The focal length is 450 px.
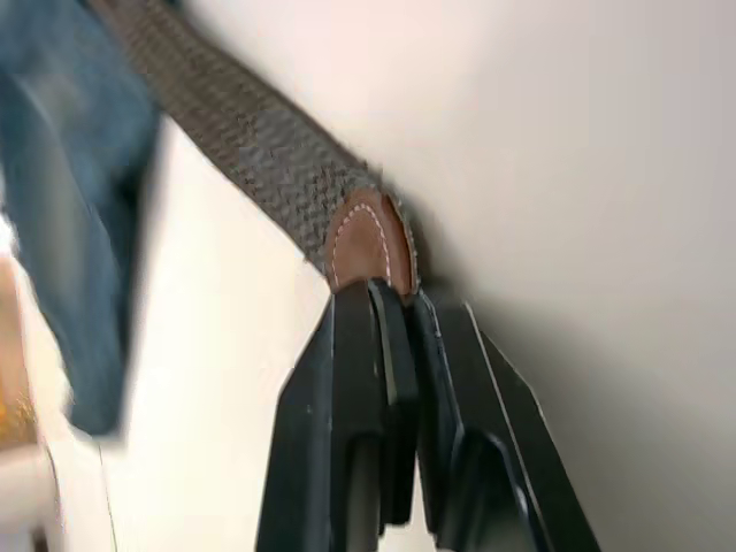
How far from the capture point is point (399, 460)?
64mm

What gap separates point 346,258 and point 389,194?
0.018 meters

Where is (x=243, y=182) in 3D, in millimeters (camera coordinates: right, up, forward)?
(-39, 29, 146)

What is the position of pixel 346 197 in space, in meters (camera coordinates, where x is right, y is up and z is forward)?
(-0.004, 0.018, 0.107)

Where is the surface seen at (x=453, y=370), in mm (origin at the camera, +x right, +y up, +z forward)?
(12, -13, 63)

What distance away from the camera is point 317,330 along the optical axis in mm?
73

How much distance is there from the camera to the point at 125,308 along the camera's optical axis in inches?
10.37

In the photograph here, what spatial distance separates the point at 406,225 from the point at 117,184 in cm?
18.3

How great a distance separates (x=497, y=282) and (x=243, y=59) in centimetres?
12.8

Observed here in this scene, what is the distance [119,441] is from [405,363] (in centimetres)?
34.5

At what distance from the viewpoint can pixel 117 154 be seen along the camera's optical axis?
0.217m

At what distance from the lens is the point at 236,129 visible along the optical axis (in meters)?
0.146

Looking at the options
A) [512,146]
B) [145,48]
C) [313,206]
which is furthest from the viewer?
[145,48]

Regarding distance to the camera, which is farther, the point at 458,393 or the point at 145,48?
the point at 145,48

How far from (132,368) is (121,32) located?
0.192 meters

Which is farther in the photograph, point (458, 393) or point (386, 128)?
point (386, 128)

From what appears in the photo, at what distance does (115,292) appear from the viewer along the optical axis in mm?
256

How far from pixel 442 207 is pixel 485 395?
50 millimetres

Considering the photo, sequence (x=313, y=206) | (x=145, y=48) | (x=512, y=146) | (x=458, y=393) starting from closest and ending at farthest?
(x=458, y=393)
(x=512, y=146)
(x=313, y=206)
(x=145, y=48)

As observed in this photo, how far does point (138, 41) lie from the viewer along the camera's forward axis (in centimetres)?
18.5

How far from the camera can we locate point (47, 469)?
19.43 inches

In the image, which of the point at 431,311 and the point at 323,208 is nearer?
the point at 431,311

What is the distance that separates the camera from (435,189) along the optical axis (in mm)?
101
